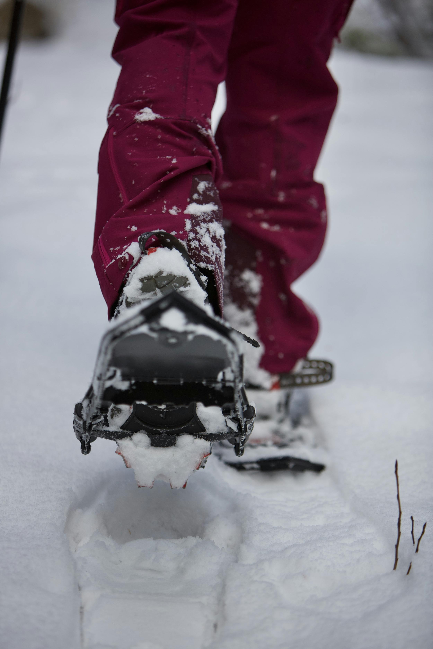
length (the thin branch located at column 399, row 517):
124 millimetres
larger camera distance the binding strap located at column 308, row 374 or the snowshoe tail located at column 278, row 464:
the binding strap
